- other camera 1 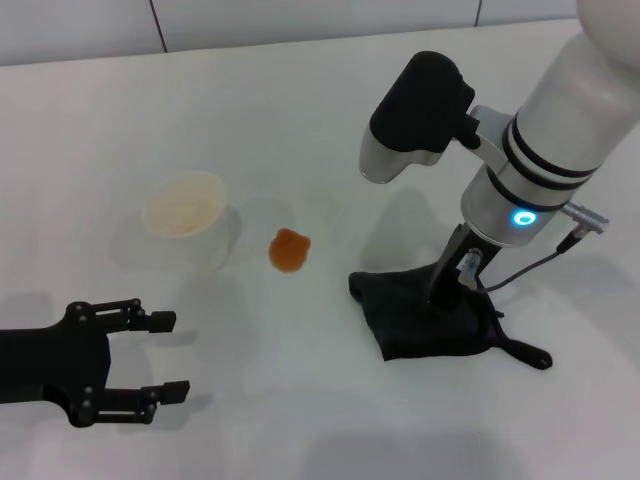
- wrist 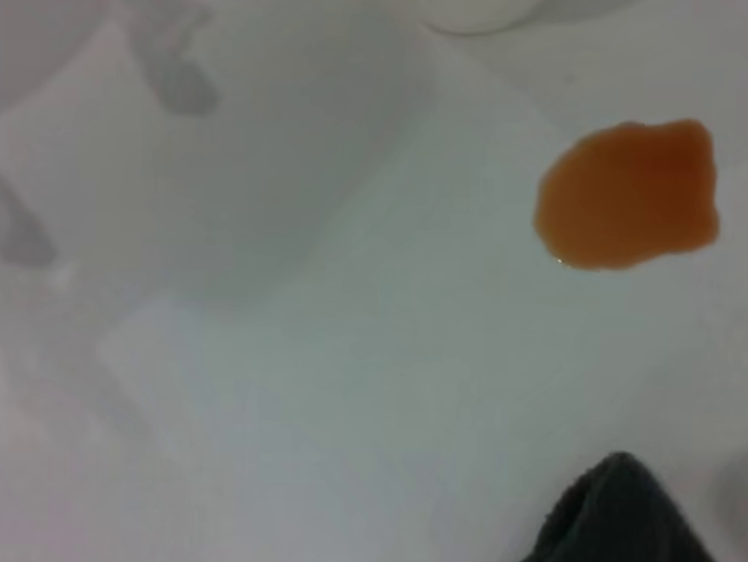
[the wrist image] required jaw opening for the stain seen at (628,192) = 4.6cm
